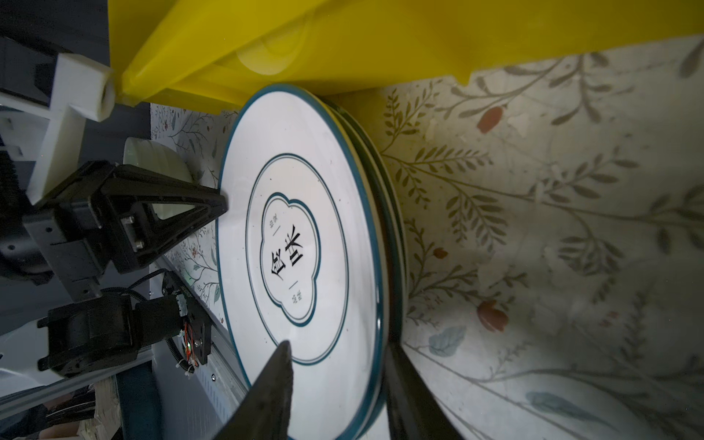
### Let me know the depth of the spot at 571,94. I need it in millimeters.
Approximately 88mm.

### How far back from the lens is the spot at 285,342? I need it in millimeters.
Its depth is about 92mm.

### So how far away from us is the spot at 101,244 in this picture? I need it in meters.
It's about 0.167m away.

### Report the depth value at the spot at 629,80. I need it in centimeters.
I'd estimate 7.9cm.

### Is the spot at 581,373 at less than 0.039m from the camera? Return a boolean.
False

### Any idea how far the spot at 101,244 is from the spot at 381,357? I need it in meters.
0.195m or so.

